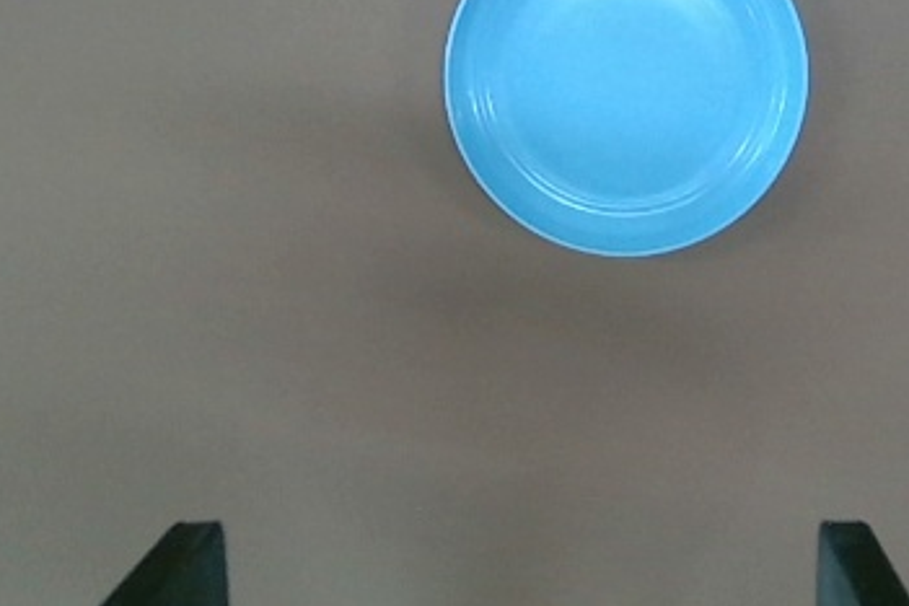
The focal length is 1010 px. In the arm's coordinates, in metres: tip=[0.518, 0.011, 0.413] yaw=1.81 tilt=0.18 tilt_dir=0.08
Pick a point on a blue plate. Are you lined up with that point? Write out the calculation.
Blue plate: pixel (630, 76)
Spot straight below the gripper: (590, 79)
Gap right in the picture ≈ 0.022 m
Gap up in the picture ≈ 0.001 m
Picture right, in the arm's axes = (cos(yaw), sin(yaw)) = (cos(1.81), sin(1.81)) = (-0.237, 0.972)
Picture up, in the arm's axes = (-sin(yaw), cos(yaw)) = (-0.972, -0.237)
Move = gap right × picture right + gap up × picture up = 0.022 × (-0.237, 0.972) + 0.001 × (-0.972, -0.237) = (-0.006, 0.021) m
Goal = tip + move = (0.518, 0.011) + (-0.006, 0.021) = (0.512, 0.032) m
Distance to move = √((-0.006)² + 0.021²) = 0.022 m
Lined up (within 0.02 m)? 0.022 ≥ 0.02, so no
